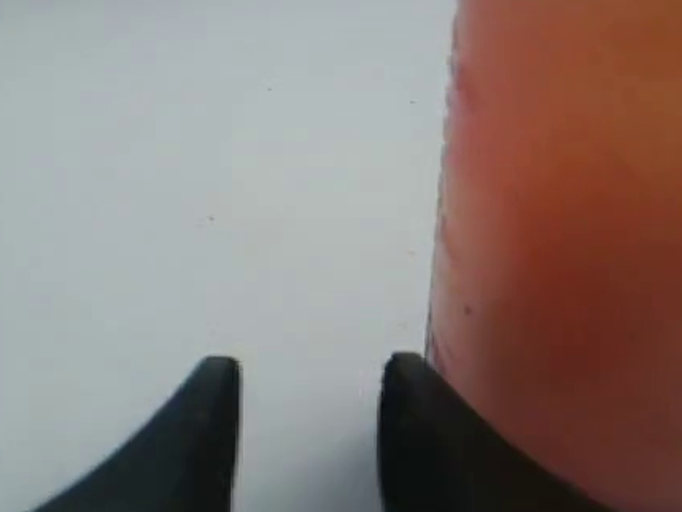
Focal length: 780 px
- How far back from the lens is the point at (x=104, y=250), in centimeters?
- The picture puts the point at (x=104, y=250) at a depth of 23.9cm.
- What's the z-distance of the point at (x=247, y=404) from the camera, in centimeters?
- The point at (x=247, y=404) appears at a camera distance of 19.9cm.
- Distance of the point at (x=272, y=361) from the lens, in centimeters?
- The distance from the camera to the point at (x=272, y=361) comes out to 20.9cm.
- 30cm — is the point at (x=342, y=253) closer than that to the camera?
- Yes.
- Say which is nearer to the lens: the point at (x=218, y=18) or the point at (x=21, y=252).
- Out of the point at (x=218, y=18) and the point at (x=21, y=252), closest to the camera is the point at (x=21, y=252).
